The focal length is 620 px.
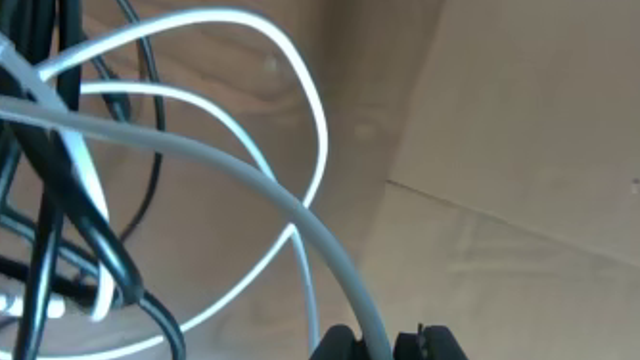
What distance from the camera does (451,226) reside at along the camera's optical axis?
3.193ft

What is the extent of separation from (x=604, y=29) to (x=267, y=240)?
1.988 ft

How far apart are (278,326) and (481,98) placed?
0.464 metres

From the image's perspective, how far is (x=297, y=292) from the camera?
77.5 cm

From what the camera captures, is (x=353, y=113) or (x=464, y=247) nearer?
(x=353, y=113)

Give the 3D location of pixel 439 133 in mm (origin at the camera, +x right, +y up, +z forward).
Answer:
(191, 75, 972)

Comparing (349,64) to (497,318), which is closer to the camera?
(349,64)

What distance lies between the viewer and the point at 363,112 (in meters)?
0.776

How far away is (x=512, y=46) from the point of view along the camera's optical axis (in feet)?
3.039

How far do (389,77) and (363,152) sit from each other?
0.107m

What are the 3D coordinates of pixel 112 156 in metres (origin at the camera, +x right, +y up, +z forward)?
(-0.114, 0.014, 0.361)

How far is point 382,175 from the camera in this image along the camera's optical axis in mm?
972

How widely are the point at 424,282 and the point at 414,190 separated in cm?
14.7

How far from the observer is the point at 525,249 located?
932 mm

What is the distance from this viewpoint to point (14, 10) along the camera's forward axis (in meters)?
0.209

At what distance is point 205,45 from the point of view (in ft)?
1.330

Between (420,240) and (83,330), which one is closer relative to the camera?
(83,330)

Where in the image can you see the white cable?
[251, 179]
